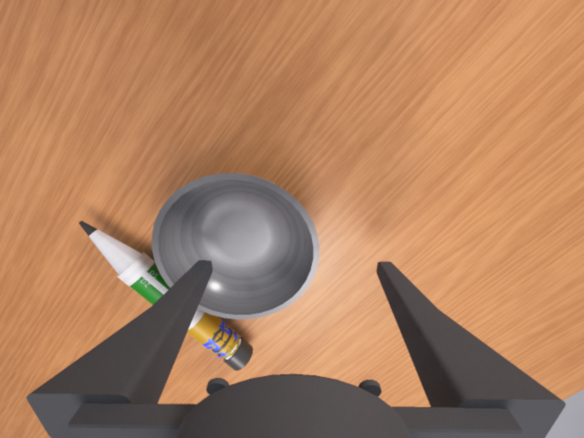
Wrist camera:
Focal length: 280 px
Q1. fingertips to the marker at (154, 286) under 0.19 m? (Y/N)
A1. Y

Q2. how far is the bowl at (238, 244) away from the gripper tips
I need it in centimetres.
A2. Approximately 3.5 cm.

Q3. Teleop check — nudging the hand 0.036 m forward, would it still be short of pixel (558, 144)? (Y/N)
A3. N

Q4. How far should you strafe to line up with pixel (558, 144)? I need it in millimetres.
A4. Estimate: 135 mm to the right.

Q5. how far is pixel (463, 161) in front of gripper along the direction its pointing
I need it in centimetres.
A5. I'd say 2.3 cm.

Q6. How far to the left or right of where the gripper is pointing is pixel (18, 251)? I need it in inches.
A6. My estimate is 6.3 in to the left.

